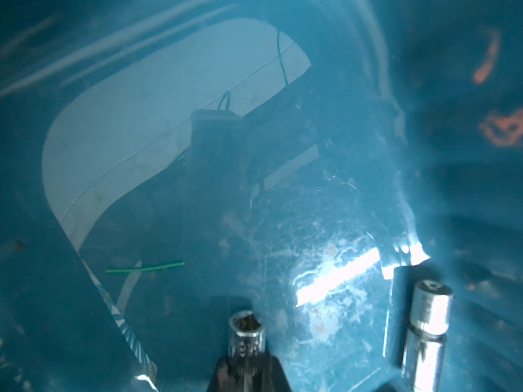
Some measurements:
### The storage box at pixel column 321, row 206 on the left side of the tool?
nope

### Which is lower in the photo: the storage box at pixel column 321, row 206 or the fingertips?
the fingertips

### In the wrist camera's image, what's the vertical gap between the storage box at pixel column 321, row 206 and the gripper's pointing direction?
5.0 centimeters up

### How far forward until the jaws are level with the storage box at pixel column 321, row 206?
about 1.7 centimeters

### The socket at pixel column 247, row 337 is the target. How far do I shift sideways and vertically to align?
0.0 centimeters to the left, 1.9 centimeters up

